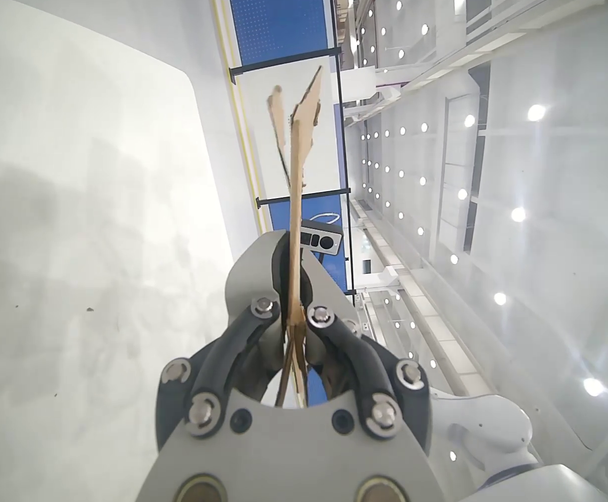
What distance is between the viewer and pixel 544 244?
11.767 ft

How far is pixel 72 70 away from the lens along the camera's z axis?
0.200 m

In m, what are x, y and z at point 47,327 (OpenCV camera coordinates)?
(-0.203, 0.060, 0.167)

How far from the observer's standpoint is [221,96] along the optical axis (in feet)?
7.028

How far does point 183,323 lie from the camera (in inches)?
13.98

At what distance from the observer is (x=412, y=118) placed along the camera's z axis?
623.5cm

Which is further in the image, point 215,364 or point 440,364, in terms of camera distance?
point 440,364

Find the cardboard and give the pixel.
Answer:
(294, 149)

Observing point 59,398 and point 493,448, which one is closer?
point 59,398

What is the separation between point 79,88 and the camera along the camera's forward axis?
0.686ft

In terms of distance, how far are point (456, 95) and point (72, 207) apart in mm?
6591

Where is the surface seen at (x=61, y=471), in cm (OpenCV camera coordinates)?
(-18.5, 16.9, 14.8)

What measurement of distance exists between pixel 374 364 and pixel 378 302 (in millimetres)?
7239

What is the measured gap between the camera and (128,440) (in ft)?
0.733

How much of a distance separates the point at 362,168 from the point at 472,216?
384.9cm

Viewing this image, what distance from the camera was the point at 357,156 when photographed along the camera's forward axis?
773.5cm

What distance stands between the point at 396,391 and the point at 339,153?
2.890 meters

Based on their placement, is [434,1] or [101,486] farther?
[434,1]
